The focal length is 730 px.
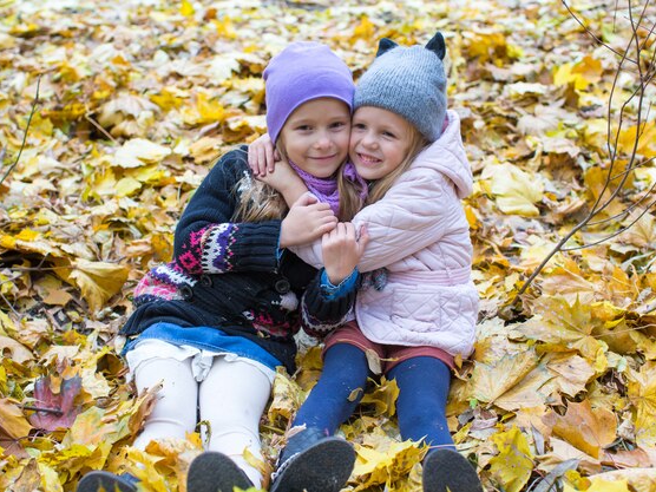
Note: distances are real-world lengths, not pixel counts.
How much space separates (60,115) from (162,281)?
2210mm

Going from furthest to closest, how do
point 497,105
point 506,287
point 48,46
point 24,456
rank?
point 48,46, point 497,105, point 506,287, point 24,456

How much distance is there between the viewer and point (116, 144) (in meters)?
4.16

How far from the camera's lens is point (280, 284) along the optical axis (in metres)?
2.45

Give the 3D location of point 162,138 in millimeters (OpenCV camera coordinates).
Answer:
(-959, -621, 4211)

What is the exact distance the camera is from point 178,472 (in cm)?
180

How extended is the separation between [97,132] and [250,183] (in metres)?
2.22

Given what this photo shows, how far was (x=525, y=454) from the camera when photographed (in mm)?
1999

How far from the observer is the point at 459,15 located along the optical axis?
577 cm

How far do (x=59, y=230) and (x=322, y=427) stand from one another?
68.7 inches

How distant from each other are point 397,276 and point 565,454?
2.54ft

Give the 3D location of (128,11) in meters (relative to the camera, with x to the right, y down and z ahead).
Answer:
(-1.77, -2.07, 6.43)

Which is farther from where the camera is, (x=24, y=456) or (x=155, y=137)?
(x=155, y=137)

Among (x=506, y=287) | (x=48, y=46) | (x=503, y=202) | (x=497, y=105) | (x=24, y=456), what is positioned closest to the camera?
(x=24, y=456)

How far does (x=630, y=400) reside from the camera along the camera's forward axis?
2.30m

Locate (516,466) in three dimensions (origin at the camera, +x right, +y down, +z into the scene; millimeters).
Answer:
(511, 600, 1991)

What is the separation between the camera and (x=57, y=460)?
1.97 meters

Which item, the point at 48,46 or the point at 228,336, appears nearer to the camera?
the point at 228,336

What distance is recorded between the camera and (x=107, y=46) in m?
5.32

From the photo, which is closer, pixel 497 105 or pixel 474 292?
pixel 474 292

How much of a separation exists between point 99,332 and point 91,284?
230 mm

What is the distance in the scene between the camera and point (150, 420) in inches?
85.2

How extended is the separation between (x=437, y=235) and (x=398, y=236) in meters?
0.16
